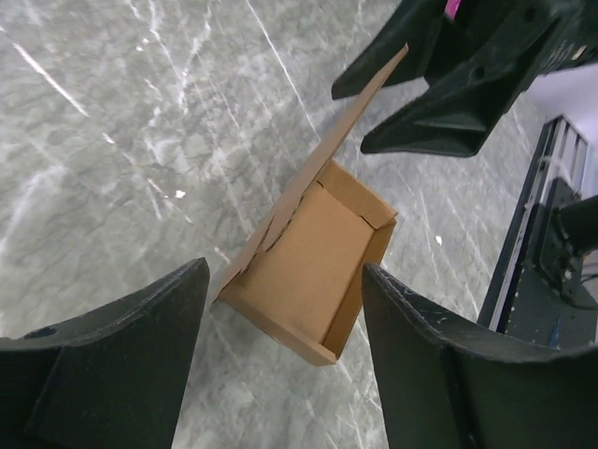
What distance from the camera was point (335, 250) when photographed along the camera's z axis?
0.287 metres

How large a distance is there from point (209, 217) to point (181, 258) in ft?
0.115

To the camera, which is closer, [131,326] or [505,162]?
[131,326]

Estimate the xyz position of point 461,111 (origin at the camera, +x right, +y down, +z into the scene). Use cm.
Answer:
(10.1, -7.1, 22.5)

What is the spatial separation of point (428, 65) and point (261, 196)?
159 mm

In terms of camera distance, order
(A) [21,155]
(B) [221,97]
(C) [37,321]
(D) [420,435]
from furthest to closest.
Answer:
(B) [221,97] → (A) [21,155] → (C) [37,321] → (D) [420,435]

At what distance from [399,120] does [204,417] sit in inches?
8.08

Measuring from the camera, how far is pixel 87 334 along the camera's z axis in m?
0.074

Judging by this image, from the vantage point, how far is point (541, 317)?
0.383 metres

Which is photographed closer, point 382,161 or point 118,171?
point 118,171

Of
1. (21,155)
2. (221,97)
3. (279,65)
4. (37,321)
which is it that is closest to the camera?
(37,321)

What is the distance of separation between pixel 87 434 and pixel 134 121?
22.0 cm

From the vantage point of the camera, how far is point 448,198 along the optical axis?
38.6 centimetres

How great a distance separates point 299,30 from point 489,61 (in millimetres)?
236

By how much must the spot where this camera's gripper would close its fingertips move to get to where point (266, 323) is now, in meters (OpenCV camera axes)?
(-0.013, 0.041, 0.074)

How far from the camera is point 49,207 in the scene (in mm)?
203

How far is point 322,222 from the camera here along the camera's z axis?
0.291m

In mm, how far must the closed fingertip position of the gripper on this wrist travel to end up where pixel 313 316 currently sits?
115

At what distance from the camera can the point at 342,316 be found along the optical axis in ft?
0.837

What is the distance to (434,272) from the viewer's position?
0.333 meters

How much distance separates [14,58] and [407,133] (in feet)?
0.819

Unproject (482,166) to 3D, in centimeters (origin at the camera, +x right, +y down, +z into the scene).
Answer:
(22.7, -7.5, 44.6)

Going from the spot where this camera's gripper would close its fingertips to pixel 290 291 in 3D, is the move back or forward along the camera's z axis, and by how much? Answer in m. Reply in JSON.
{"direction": "forward", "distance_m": 0.104}

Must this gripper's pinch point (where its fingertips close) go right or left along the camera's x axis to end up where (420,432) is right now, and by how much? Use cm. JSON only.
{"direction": "right", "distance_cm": 3.2}

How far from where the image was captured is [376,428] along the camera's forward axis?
24.7 centimetres

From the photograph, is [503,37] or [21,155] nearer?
[503,37]

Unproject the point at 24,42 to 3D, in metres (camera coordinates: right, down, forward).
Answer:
(-0.174, -0.117, 0.231)
